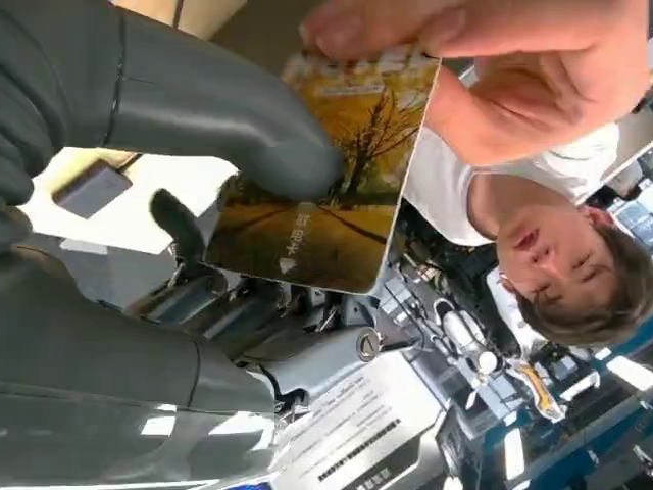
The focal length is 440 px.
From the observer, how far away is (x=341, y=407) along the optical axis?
6.035 metres

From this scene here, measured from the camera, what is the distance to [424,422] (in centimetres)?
570.0

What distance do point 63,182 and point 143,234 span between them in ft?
0.527

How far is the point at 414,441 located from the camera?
18.577 feet

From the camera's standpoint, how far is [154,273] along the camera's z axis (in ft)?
5.300

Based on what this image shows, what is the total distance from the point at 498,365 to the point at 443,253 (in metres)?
0.564

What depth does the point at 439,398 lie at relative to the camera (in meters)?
5.698

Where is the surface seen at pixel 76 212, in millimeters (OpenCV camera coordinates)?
(-280, -36, 498)

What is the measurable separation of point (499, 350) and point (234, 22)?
184.1 centimetres

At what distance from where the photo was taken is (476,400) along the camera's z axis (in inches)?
220.26

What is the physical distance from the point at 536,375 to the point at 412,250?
0.803 meters

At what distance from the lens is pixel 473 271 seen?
78.38 inches

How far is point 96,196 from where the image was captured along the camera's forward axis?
50.0 cm

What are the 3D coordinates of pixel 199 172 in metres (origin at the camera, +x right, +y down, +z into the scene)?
(-0.170, -0.098, 0.596)

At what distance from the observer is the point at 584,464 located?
135.66 inches

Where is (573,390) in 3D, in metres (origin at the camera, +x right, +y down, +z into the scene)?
(1.035, 0.609, 1.806)

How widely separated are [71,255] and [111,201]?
4.737 ft
